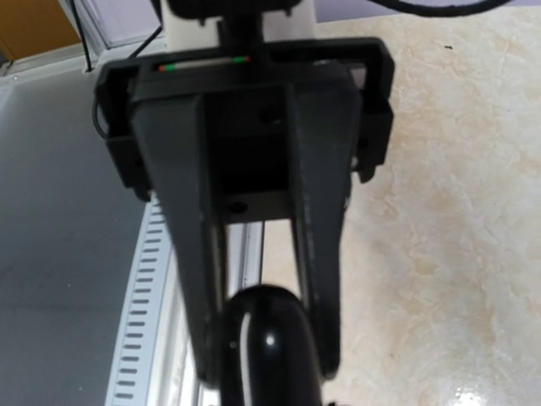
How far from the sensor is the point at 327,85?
121mm

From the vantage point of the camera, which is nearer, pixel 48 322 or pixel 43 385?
pixel 43 385

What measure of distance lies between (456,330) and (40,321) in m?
0.39

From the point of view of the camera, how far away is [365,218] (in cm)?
39.0

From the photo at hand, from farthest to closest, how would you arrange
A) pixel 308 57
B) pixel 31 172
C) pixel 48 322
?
pixel 31 172
pixel 48 322
pixel 308 57

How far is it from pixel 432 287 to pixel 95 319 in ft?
1.00

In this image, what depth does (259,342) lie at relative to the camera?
0.275 feet

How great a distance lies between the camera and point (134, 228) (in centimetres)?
43.9

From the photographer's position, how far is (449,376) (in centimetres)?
29.7

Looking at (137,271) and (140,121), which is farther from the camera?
(137,271)

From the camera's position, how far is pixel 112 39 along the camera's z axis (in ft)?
2.21

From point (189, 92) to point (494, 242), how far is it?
0.32m

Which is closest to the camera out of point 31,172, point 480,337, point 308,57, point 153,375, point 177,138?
point 177,138

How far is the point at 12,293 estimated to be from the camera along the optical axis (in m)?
0.42

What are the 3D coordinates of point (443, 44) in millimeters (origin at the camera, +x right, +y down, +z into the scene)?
(225, -202, 507)

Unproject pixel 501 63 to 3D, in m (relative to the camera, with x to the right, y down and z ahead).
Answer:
(0.284, -0.168, 0.469)

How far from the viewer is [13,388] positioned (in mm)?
360

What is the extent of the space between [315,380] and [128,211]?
40.3cm

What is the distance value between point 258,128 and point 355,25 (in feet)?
1.64

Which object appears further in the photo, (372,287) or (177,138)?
(372,287)

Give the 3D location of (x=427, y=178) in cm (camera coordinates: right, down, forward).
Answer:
(15.5, -2.4, 40.1)

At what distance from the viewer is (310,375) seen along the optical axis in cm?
8.3

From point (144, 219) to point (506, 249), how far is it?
0.35 metres
